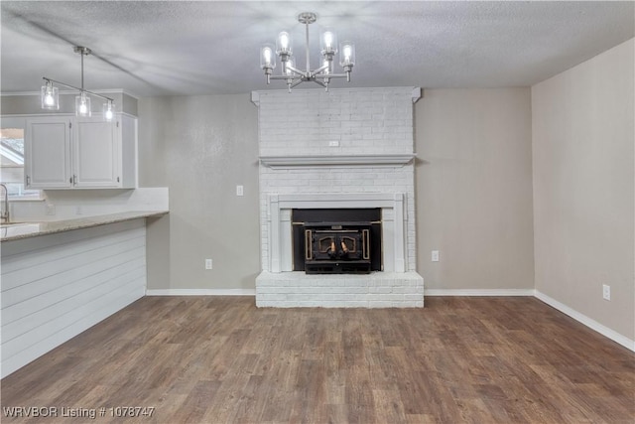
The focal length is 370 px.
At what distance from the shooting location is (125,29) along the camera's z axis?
247cm

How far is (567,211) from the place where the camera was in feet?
11.5

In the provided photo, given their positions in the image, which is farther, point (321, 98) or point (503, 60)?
point (321, 98)

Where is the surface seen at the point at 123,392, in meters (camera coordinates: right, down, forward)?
(-1.15, 1.07, 2.22)

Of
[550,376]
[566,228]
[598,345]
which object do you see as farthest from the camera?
[566,228]

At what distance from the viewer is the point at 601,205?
9.98 ft

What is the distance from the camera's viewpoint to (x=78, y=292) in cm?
316

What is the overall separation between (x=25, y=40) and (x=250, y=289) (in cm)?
294

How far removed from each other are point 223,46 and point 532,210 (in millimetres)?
3529

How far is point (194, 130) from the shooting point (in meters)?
4.25

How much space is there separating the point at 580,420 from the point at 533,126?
3.08m

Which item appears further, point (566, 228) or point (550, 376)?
point (566, 228)

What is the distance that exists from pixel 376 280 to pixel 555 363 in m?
1.64

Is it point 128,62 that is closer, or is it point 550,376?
point 550,376

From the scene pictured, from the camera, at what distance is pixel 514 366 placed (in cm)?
248

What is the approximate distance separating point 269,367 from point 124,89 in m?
3.23

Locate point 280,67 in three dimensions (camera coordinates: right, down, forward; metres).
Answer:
(-0.34, -1.32, 3.41)

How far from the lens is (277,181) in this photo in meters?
4.17

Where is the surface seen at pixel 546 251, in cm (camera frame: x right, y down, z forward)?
(237, 41, 388)

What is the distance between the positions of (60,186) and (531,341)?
470 cm

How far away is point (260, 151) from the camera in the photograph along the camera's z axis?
4.15m

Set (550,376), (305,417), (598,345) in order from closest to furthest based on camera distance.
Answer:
1. (305,417)
2. (550,376)
3. (598,345)

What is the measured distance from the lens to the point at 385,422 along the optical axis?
1908 millimetres
